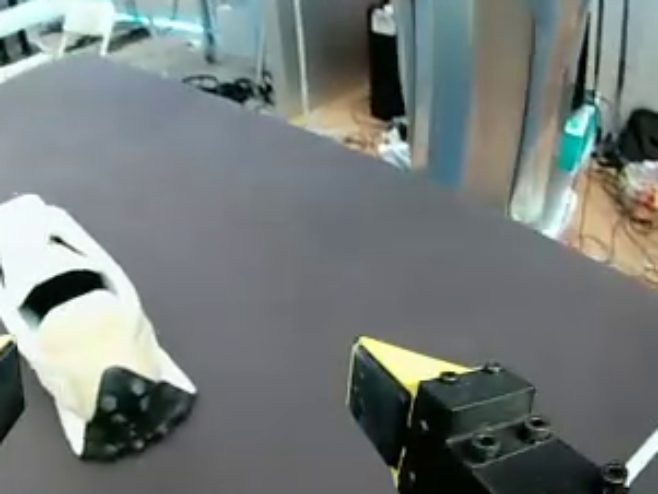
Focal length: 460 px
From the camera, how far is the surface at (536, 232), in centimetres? 44.6 cm
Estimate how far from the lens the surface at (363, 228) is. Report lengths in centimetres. 45.7 cm
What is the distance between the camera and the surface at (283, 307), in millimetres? 378 mm
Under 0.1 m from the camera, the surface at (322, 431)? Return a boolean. False
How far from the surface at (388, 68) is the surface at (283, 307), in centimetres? 195.6 cm
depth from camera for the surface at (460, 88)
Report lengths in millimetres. 711 mm
